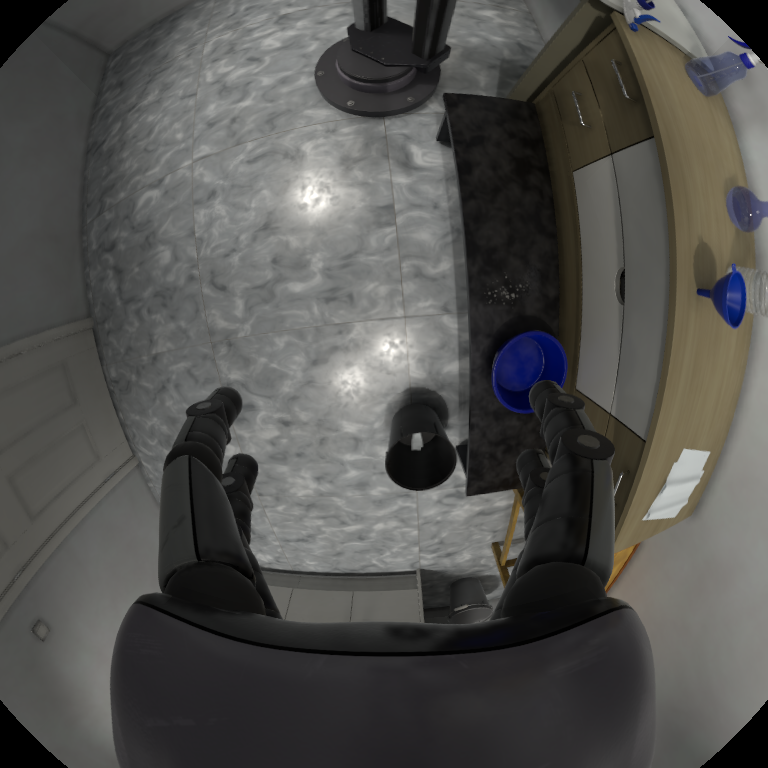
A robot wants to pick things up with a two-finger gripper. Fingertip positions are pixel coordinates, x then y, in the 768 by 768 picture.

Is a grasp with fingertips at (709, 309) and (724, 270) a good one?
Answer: Yes

